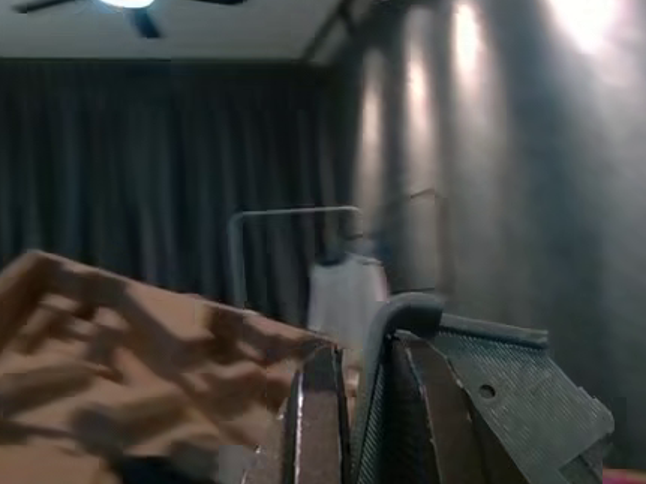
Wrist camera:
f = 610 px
Is it point [481, 393] or point [59, 430] that's farther from the camera? Answer: point [59, 430]
Point [412, 402] or point [573, 409]: which one is nearer the camera? Answer: point [412, 402]
hey which is further back, point [538, 477] or point [317, 481] Answer: point [538, 477]
camera to point [287, 445] distance pls
(in cm) Roughly is fine. Spell it out. Answer: eight centimetres
Give an estimate of the distance between point [59, 430] and point [412, 402]. (in cm) Roughly is fine. Spell it out. Answer: thirty-six centimetres
